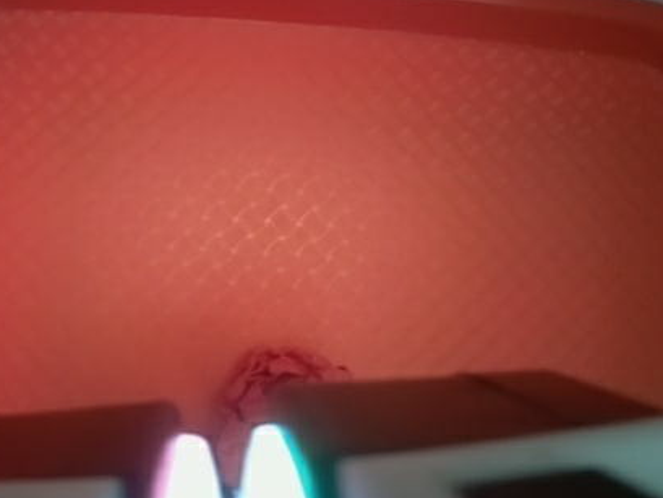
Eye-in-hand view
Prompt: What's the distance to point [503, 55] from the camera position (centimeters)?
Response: 22 centimeters

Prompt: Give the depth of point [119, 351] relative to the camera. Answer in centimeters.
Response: 18 centimeters

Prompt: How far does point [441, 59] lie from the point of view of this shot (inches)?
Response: 8 inches

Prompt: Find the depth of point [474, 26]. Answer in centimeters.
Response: 21 centimeters

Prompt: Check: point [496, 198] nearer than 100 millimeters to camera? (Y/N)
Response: N

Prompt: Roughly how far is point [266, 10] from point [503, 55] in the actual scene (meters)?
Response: 0.09 meters

